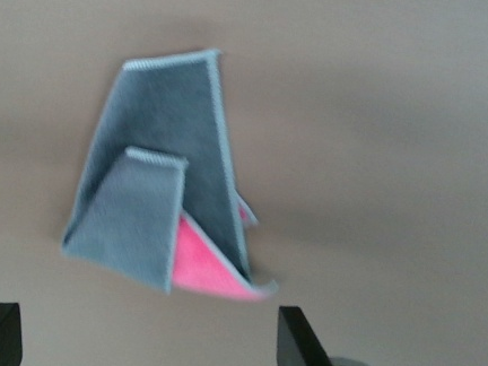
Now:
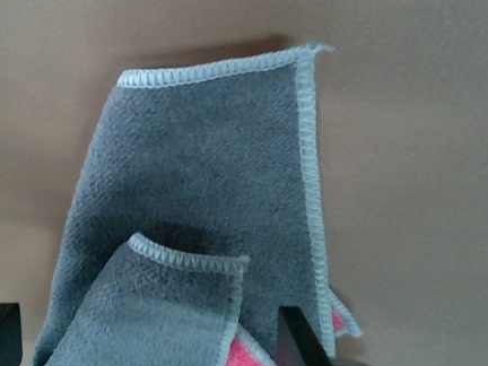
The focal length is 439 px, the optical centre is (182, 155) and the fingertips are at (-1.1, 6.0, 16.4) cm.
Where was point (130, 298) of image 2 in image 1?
[126, 183]
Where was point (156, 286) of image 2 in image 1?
[140, 176]
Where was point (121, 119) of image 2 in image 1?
[125, 86]
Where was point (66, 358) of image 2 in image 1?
[87, 225]
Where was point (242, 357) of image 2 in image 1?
[187, 229]
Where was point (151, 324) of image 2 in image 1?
[136, 200]
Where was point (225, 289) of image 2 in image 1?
[176, 177]
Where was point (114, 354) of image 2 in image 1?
[115, 220]
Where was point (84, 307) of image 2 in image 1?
[99, 192]
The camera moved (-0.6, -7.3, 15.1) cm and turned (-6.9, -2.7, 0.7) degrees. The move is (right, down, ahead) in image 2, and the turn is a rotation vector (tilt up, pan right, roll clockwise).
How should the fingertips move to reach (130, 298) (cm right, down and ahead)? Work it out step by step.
In image 1: (126, 183)
Lens distortion: small
With the camera's turn undone = (126, 183) rotated by (6.9, 2.7, -0.7) degrees = (147, 131)
Shift in y = 131 - 298 = -167 px
Pixels from centre = 131 - 155 = -24 px
Depth = (focal length * move down - pixels from centre * move ahead) / shift = (439 * (-7.3) - (-24) * 15.1) / (-167) = (-3204.7 - (-362.4)) / (-167) = -2842.3 / (-167) = 17.0 cm
Right of the camera = (x - centre x) * depth / focal length = (130 - 182) * 17.0 / 439 = -2.0 cm
Down from the camera = (y - centre y) * depth / focal length = (298 - 155) * 17.0 / 439 = 5.5 cm
Offset = (right, down, depth) - fingertips = (-2.0, 5.5, 17.0) - (-1.1, 6.0, 16.4) = (-0.9, -0.5, 0.6) cm
Would closing now pinch that exact spot? maybe
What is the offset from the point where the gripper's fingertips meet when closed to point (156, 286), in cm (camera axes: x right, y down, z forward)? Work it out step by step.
In image 1: (140, 176)
Lens distortion: small
With the camera's turn undone = (140, 176) rotated by (6.9, 2.7, -0.7) degrees = (161, 123)
Shift in y = 123 - 286 = -163 px
Pixels from centre = 123 - 155 = -32 px
Depth = (focal length * move down - pixels from centre * move ahead) / shift = (439 * (-7.3) - (-32) * 15.1) / (-163) = (-3204.7 - (-483.2)) / (-163) = -2721.5 / (-163) = 16.7 cm
Right of the camera = (x - centre x) * depth / focal length = (156 - 182) * 16.7 / 439 = -1.0 cm
Down from the camera = (y - centre y) * depth / focal length = (286 - 155) * 16.7 / 439 = 5.0 cm
Offset = (right, down, depth) - fingertips = (-1.0, 5.0, 16.7) - (-1.1, 6.0, 16.4) = (0.1, -1.0, 0.3) cm
Would closing now pinch that exact spot? yes
